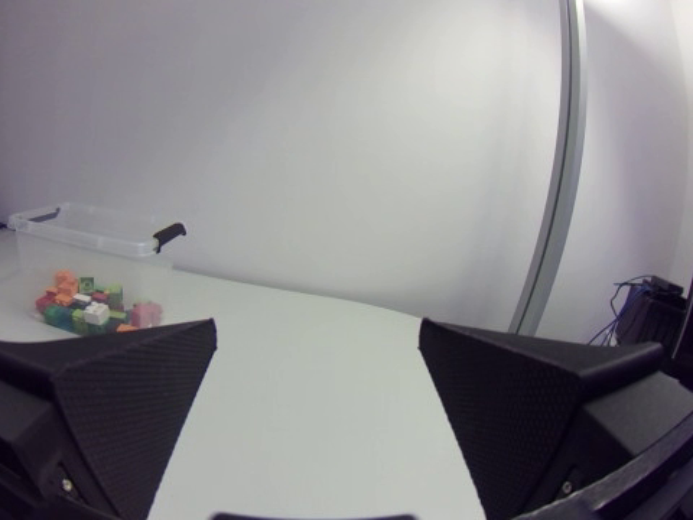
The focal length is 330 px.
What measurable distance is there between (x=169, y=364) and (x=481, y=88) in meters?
0.932

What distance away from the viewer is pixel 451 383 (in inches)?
3.64

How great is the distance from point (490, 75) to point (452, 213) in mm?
408

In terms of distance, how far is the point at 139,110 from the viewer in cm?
65.0

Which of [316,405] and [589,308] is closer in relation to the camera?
[316,405]

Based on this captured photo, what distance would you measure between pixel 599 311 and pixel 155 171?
5.160ft

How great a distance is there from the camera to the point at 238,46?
0.647 metres

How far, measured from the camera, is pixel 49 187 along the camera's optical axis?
653 millimetres

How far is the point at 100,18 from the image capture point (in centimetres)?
53.8

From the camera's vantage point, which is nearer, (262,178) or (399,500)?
(399,500)

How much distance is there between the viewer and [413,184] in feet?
2.623

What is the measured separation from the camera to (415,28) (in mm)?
686

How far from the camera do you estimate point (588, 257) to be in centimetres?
92.1

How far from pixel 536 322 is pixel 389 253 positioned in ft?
1.349

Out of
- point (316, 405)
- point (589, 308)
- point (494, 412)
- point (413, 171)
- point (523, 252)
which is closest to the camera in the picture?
point (494, 412)

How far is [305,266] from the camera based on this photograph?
2.688 ft

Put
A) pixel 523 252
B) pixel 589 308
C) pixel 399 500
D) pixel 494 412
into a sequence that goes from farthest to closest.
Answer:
pixel 589 308
pixel 523 252
pixel 399 500
pixel 494 412

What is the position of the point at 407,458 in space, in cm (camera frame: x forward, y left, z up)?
(34.5, -7.9, -24.3)

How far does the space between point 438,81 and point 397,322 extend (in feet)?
2.010

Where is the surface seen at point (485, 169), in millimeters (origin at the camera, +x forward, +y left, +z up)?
(814, -382, 239)

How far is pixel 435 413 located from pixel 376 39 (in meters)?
0.816

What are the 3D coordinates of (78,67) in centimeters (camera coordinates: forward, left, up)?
(57.2, 75.1, 54.2)

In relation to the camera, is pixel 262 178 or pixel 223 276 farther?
pixel 223 276
